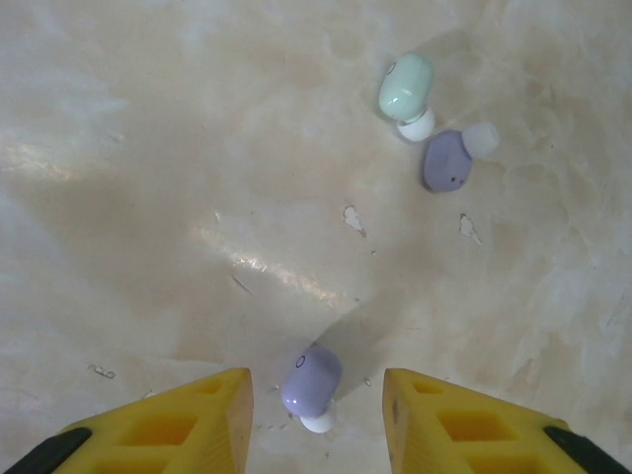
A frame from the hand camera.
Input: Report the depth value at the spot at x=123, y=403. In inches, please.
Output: 4.1 in
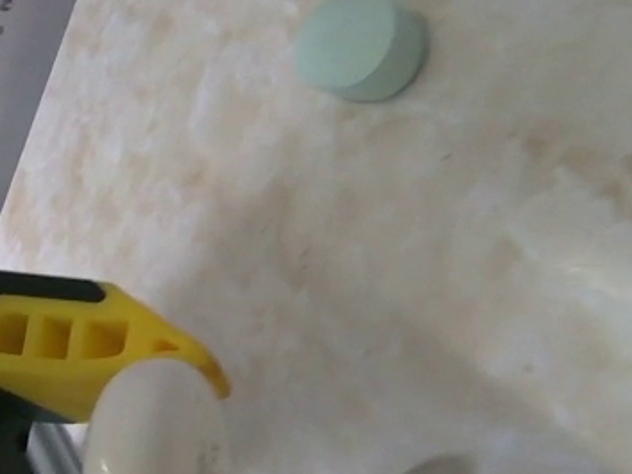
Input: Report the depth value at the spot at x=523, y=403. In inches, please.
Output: 9.5 in
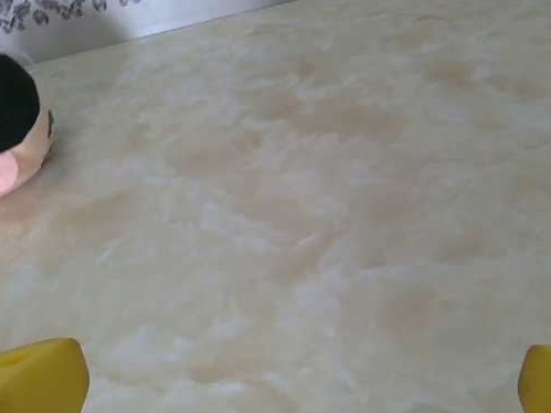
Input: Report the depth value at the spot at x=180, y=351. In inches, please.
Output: 8.0 in
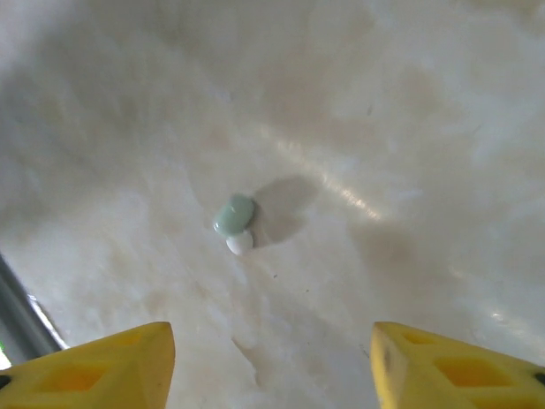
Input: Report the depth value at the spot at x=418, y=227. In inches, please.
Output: 5.6 in
